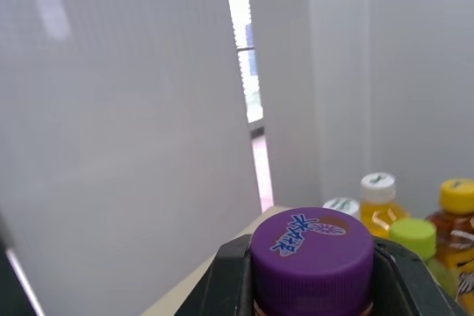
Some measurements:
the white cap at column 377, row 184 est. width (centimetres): 2.7
